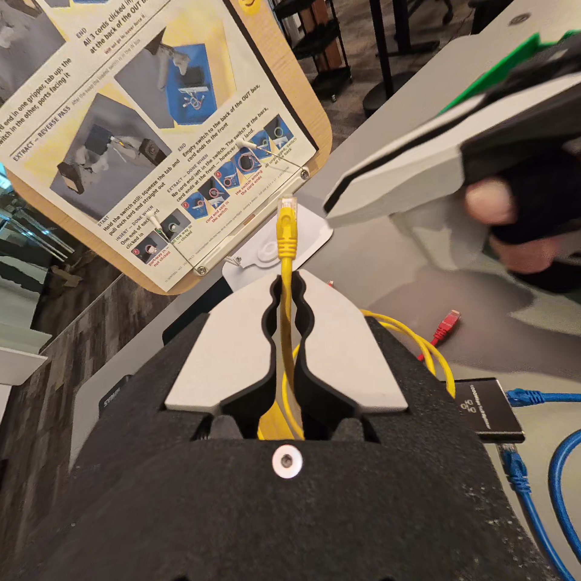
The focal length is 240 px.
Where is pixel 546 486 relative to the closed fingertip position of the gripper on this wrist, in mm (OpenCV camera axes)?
(211, 169, 56)

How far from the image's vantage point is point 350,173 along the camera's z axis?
5.20 inches

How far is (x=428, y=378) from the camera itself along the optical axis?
0.071 meters

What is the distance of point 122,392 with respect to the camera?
0.218ft

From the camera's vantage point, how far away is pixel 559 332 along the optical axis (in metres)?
0.241

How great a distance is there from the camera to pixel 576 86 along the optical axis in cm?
7.3

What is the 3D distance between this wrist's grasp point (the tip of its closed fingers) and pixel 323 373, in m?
0.080

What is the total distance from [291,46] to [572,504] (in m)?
3.653

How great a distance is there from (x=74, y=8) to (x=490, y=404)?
53.5 cm

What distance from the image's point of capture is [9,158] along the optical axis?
9.83 inches

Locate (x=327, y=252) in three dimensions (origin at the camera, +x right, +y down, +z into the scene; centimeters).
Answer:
(6.6, -6.7, 43.0)

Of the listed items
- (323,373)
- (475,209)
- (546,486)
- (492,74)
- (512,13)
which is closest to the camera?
(323,373)

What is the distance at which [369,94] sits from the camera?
180.2 centimetres

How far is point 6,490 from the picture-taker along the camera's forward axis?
5.776ft

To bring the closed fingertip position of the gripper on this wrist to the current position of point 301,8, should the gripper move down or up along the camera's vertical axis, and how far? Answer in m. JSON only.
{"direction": "up", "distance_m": 1.997}

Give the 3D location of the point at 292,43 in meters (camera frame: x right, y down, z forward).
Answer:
(0.018, -2.619, 2.581)

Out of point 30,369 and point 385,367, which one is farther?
point 30,369

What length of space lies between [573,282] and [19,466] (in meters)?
3.071

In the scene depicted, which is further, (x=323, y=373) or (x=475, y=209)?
(x=475, y=209)

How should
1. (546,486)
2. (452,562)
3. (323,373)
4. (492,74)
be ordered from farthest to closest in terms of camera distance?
1. (492,74)
2. (546,486)
3. (323,373)
4. (452,562)

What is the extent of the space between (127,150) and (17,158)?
0.338 ft

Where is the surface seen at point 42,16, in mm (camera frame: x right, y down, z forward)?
(-233, -257, 229)

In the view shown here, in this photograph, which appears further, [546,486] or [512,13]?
[512,13]

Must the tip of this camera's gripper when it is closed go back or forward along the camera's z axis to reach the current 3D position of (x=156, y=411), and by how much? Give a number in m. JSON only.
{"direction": "back", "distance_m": 0.082}

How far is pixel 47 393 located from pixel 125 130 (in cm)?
293.0

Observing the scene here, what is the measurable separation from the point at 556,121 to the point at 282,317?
12.4cm

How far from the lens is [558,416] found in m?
0.215
